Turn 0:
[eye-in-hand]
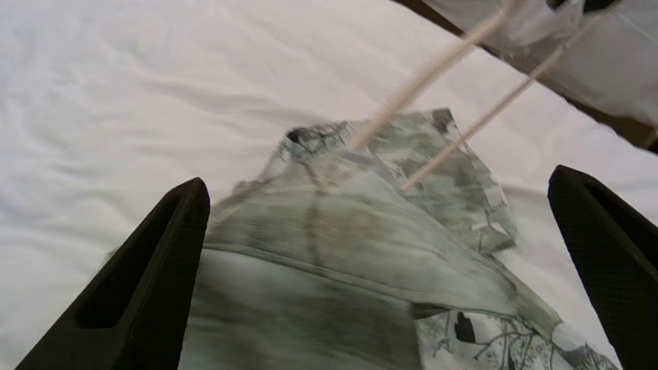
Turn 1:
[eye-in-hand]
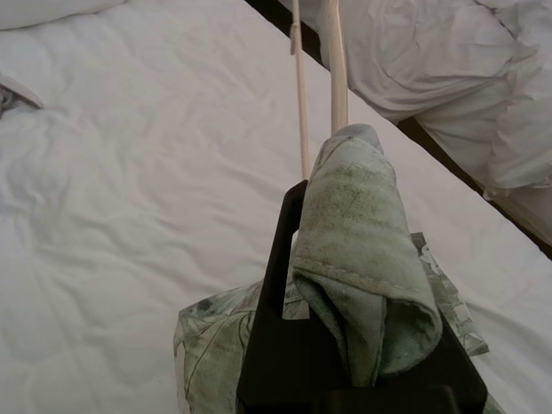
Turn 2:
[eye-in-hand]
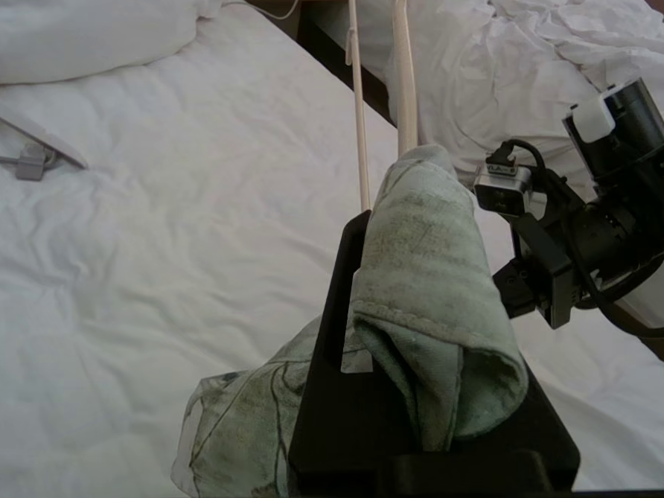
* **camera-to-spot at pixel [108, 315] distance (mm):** 484
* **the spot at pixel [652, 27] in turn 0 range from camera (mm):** 816
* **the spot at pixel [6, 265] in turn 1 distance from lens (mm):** 423
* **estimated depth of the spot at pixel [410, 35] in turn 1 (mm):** 1048
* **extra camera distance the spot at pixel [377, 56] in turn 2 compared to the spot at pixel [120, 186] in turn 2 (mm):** 869
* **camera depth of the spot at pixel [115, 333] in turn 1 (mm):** 390
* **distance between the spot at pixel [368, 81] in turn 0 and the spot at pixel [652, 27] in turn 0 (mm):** 655
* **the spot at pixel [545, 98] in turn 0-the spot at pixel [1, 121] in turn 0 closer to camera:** spot at pixel [1, 121] in turn 0
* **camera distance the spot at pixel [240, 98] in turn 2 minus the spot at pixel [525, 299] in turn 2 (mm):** 497
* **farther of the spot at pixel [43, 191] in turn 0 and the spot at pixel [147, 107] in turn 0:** spot at pixel [147, 107] in turn 0
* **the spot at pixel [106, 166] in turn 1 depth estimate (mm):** 536
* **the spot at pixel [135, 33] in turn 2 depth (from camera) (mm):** 840
